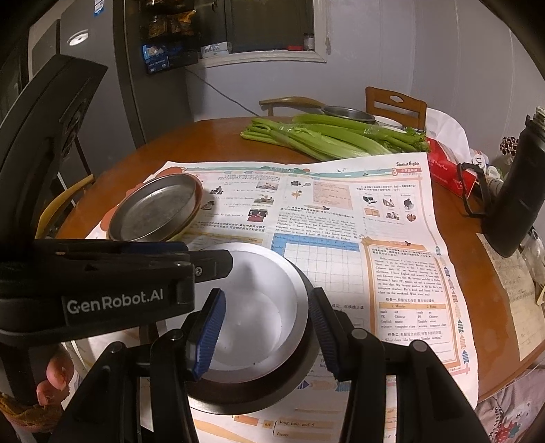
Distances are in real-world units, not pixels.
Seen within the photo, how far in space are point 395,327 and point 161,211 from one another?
317 mm

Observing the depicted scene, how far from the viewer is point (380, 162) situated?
0.327m

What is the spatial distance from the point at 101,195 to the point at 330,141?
20.28 inches

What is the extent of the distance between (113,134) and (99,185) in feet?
1.932

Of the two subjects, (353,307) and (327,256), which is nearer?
(353,307)

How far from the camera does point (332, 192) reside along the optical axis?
335mm

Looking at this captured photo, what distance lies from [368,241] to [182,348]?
9.78 inches

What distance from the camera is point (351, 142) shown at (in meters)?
0.370

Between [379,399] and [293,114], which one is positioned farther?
[293,114]

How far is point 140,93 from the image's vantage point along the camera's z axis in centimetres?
75.6

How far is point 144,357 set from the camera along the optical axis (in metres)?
0.060

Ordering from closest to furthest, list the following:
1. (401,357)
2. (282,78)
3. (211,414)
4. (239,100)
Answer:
(401,357)
(211,414)
(282,78)
(239,100)

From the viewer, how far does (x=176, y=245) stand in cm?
15.7

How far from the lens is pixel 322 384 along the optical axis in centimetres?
13.4

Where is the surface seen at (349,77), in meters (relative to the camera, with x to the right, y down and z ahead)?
(0.499, -0.950, 1.089)

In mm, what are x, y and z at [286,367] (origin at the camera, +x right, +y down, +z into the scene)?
(10, 95, 115)

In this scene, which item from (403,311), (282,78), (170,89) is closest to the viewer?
(403,311)

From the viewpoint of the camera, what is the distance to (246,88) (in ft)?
3.993

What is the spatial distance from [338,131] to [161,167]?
0.399m

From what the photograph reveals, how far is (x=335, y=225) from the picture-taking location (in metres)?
0.273

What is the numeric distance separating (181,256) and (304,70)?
56.63 inches

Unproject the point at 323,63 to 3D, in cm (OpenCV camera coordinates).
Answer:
(32.2, -101.3, 105.6)

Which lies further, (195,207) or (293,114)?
(293,114)
